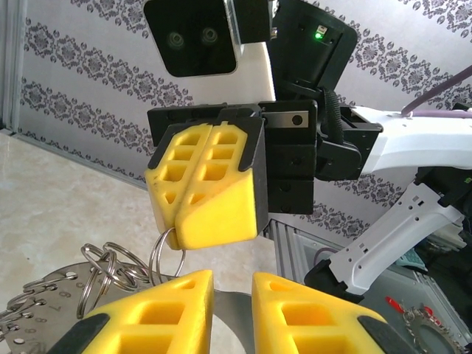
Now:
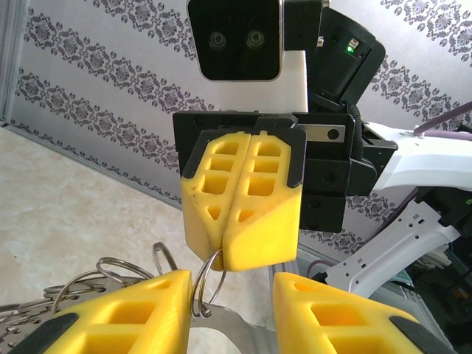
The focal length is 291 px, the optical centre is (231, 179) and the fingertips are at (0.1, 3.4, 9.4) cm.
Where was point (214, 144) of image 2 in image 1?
[179, 136]
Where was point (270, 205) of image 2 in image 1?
[220, 188]
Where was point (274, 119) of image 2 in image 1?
[236, 110]
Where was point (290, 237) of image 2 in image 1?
[245, 217]
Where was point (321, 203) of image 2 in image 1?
[292, 186]
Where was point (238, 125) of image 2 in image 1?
[204, 118]
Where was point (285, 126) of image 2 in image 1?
[244, 115]
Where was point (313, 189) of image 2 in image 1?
[283, 174]
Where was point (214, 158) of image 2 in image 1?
[178, 149]
